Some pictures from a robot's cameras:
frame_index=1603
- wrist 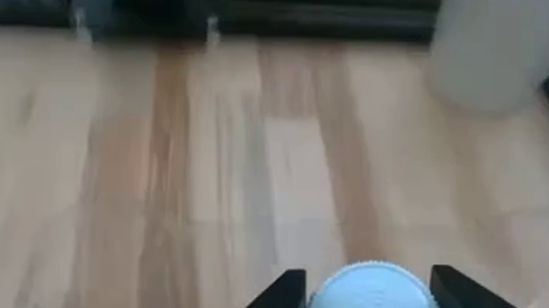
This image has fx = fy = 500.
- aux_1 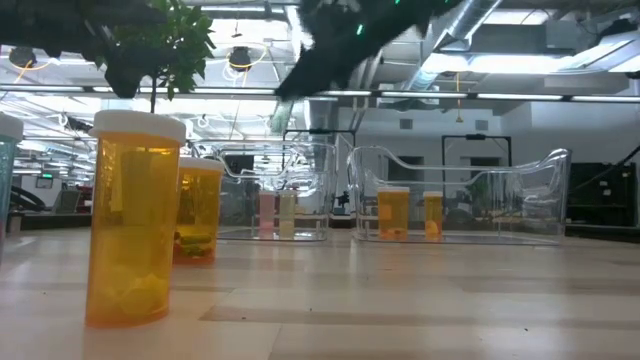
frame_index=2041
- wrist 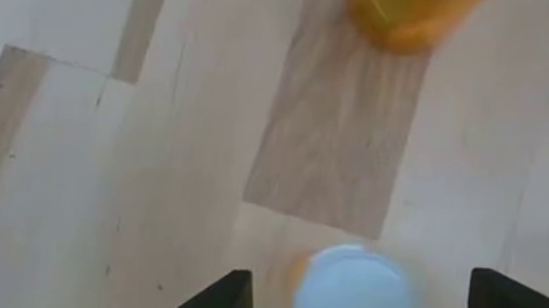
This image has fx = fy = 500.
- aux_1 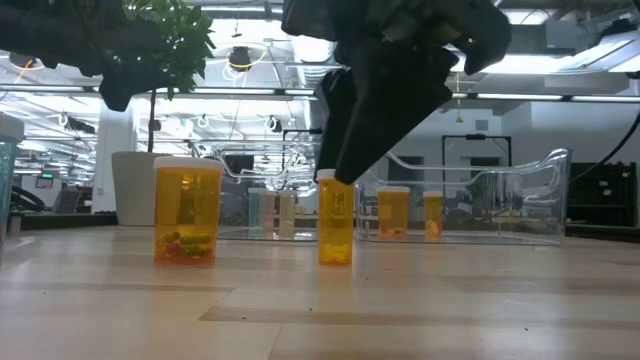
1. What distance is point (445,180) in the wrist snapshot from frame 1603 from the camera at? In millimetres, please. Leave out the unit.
407
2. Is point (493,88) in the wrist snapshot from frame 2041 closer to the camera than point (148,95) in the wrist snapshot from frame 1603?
yes
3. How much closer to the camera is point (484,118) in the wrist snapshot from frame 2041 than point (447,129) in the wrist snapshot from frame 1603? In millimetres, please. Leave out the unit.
278
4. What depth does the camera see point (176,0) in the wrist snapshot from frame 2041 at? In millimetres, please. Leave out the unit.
173
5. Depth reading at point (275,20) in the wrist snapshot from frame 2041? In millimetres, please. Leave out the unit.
173
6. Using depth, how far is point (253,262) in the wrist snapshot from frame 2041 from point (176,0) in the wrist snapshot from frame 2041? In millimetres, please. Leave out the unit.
90
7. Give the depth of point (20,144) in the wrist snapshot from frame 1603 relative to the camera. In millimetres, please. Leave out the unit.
374
